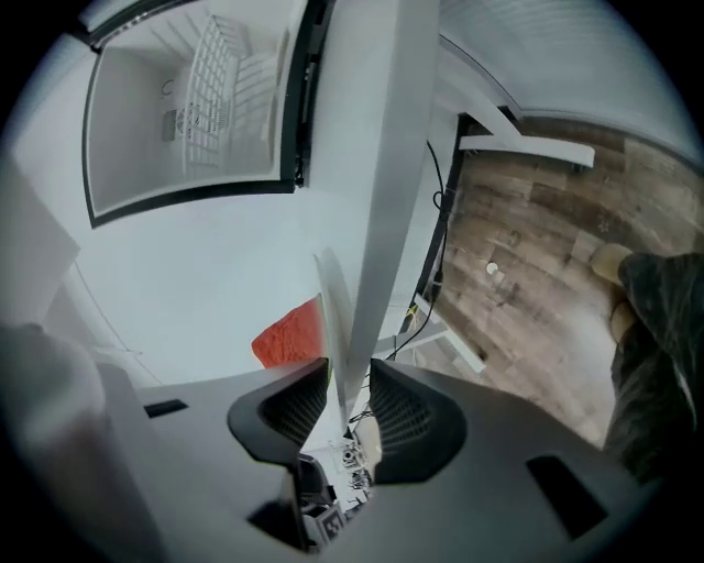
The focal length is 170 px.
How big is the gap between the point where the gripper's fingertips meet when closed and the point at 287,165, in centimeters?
26.7

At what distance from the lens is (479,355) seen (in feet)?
2.30

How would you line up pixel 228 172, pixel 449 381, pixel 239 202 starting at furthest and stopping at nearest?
pixel 239 202 > pixel 228 172 > pixel 449 381

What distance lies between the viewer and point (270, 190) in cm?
22.5

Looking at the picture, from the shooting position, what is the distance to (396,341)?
2.593 feet

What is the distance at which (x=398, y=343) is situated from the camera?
77.9 centimetres

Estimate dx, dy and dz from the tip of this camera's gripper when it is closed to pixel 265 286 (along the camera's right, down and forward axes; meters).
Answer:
(-0.374, -0.025, 0.581)

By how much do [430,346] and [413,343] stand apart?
0.30m

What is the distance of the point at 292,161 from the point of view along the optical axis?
0.696 ft

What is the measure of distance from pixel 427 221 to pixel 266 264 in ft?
2.67

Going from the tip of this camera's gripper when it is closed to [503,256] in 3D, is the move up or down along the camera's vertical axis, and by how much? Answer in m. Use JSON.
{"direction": "up", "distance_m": 0.154}

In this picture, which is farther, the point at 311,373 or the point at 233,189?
the point at 233,189

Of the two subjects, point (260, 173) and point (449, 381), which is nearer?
point (449, 381)

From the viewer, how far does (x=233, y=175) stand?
195 mm

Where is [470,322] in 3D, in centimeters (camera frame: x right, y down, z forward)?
(62.3, 22.5, 75.4)

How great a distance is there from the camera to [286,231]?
0.59m

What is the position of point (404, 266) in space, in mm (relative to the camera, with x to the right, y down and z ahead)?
(310, -80, 957)

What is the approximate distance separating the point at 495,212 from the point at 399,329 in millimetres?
1047

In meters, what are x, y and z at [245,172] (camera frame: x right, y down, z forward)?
(-0.159, -0.163, 0.199)

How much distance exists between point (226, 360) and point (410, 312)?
1318 mm

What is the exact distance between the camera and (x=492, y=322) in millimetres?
638

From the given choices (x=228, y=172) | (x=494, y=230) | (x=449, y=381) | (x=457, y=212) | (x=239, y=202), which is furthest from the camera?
(x=457, y=212)

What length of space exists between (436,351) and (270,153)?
1181 millimetres

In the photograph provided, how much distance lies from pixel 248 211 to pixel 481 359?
1.23 metres

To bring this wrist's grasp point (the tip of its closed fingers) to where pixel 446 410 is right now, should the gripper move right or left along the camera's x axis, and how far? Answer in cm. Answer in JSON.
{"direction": "right", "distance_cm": 4.1}

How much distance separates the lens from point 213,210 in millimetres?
457
